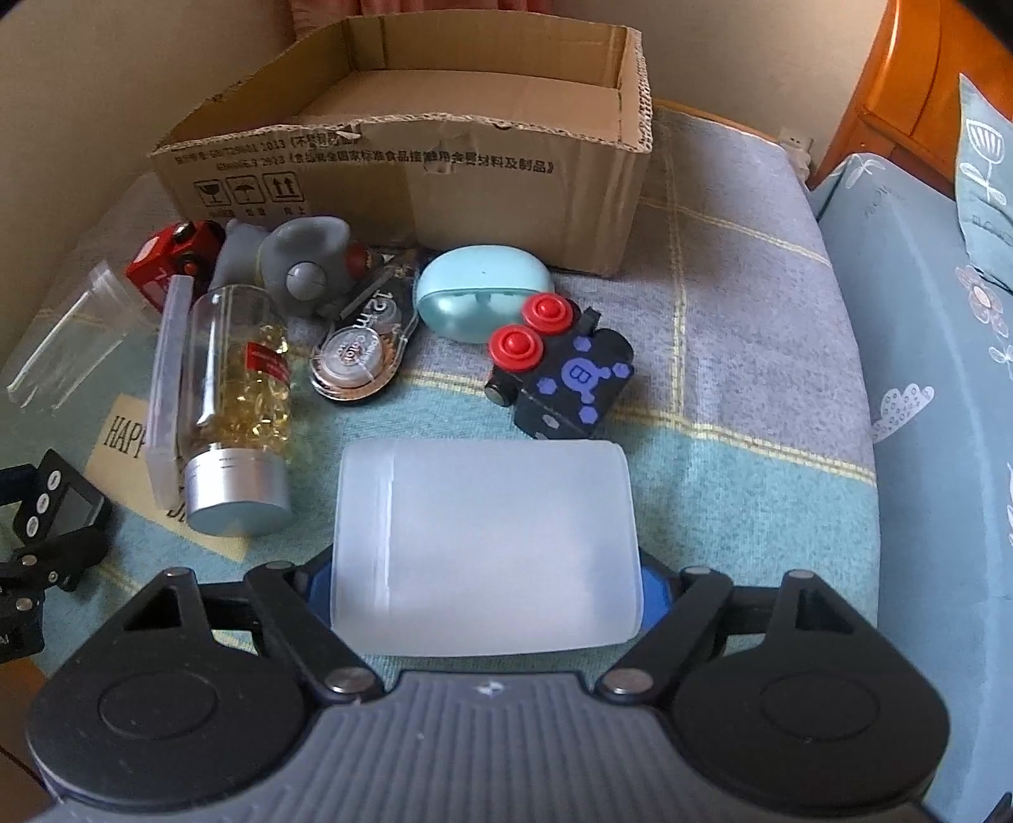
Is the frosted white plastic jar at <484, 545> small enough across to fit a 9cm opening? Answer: yes
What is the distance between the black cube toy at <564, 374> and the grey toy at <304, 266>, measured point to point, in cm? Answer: Close to 11.2cm.
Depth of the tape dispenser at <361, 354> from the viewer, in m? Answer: It's 0.187m away.
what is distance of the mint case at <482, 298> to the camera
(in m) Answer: About 0.188m from the camera.
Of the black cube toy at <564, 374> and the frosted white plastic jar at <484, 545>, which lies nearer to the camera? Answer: The frosted white plastic jar is in front.
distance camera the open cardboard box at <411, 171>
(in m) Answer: The depth is 0.175m.
